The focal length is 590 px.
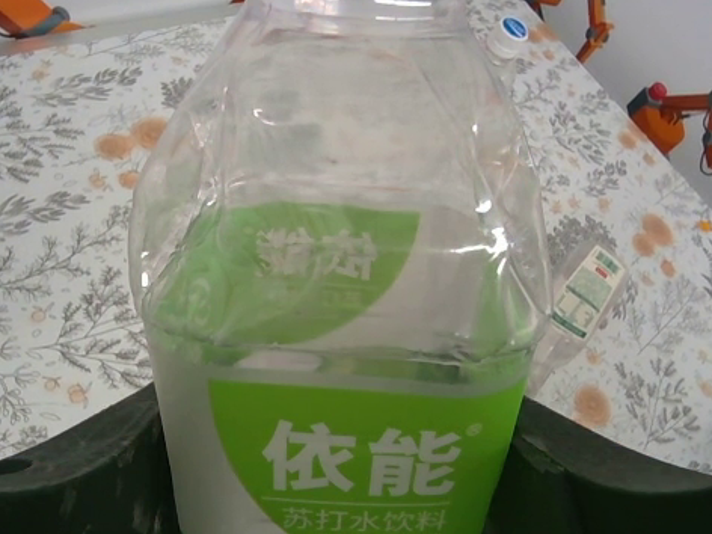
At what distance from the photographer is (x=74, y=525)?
0.199 feet

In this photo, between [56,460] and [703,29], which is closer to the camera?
[56,460]

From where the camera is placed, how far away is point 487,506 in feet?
0.304

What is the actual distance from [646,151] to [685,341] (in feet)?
0.930

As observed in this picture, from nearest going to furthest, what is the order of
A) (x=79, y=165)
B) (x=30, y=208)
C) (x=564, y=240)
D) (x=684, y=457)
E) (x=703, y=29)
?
1. (x=30, y=208)
2. (x=79, y=165)
3. (x=684, y=457)
4. (x=564, y=240)
5. (x=703, y=29)

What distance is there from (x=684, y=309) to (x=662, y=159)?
9.46 inches

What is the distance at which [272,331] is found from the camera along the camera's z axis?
7.3cm

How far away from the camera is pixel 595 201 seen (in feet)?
2.361

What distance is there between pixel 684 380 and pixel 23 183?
664 mm

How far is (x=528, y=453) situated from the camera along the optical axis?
8.2cm

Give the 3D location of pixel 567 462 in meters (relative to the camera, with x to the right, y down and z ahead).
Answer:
(0.027, 0.025, 0.076)

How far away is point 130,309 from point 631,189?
616 mm

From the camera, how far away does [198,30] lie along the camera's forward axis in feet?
2.066

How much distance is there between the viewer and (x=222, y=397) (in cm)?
7.7

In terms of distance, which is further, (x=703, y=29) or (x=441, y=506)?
(x=703, y=29)

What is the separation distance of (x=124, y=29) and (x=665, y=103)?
0.731 meters

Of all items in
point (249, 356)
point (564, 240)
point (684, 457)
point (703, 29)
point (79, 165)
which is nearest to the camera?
point (249, 356)

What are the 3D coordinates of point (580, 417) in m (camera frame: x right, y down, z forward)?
(0.209, 0.140, 0.557)

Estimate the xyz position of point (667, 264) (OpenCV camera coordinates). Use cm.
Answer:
(36.6, -0.2, 70.9)

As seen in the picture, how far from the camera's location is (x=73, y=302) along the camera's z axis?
44.3cm

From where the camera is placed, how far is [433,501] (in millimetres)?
84

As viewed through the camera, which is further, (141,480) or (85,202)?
(85,202)

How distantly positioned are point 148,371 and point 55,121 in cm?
24.9
